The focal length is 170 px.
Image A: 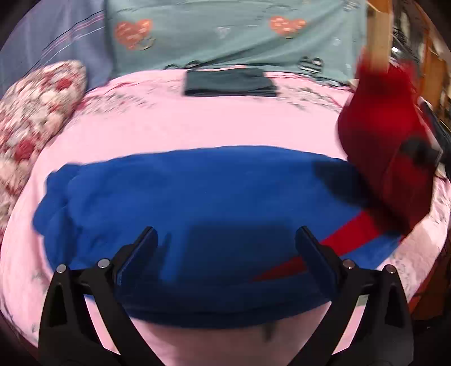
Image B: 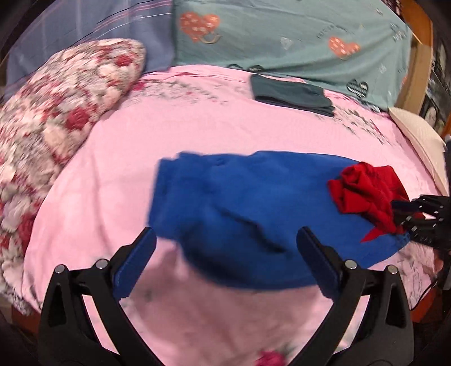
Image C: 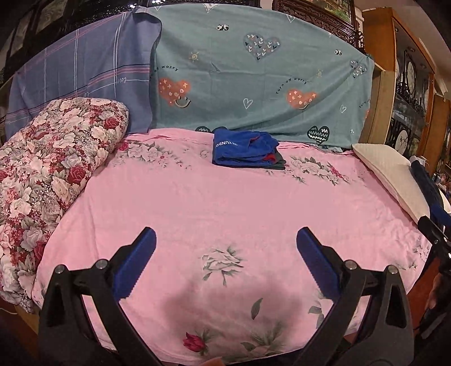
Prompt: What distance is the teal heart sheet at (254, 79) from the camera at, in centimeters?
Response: 67.1 centimetres

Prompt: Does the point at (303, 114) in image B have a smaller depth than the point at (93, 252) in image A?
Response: No

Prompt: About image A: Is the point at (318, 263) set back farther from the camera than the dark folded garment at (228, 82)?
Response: No

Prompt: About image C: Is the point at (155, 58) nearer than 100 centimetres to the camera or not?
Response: Yes

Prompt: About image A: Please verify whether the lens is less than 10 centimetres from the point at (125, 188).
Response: No

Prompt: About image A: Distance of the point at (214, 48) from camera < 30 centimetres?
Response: No

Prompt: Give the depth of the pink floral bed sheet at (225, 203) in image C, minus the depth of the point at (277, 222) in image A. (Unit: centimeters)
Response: 29.5 centimetres

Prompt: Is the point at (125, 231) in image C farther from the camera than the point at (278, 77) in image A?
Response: No

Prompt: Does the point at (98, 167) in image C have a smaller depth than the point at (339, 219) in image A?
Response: No

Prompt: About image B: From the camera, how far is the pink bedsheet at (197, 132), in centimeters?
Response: 31.6 centimetres

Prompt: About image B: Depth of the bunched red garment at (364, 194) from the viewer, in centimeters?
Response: 18.3 centimetres

